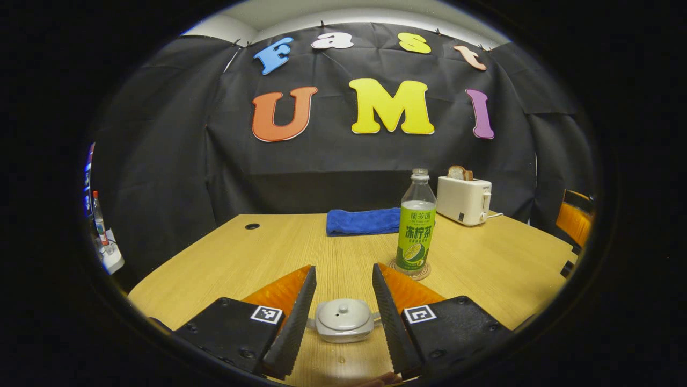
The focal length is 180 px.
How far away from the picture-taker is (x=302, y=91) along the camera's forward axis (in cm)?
60.9

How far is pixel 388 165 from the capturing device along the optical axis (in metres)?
0.61

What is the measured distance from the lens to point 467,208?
1.374 ft

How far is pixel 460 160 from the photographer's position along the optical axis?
1.903 feet

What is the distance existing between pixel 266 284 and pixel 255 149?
613 millimetres

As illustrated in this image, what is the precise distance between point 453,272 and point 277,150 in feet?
2.35

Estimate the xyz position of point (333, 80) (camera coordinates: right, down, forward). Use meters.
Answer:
(-0.042, -0.584, 0.585)

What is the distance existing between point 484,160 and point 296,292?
33.03 inches

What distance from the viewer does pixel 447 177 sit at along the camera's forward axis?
541 mm

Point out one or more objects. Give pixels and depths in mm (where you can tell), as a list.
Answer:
- clear water bottle (415,226)
- folded blue towel (364,221): 507 mm
- orange chair (574,220)
- small grey teapot (343,321)
- white toaster (463,200): 429 mm
- round coaster (423,273): 257 mm

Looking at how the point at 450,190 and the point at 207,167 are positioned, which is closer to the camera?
the point at 450,190

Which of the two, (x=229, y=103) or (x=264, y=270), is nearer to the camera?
(x=264, y=270)

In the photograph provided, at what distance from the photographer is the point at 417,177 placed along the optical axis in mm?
236

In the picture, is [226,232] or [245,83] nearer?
[226,232]

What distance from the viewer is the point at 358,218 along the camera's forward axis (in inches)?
20.94

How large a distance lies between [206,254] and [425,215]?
19.15 inches

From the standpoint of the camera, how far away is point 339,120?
0.60 metres

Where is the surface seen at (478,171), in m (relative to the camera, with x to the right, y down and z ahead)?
(0.585, -0.132, 0.565)
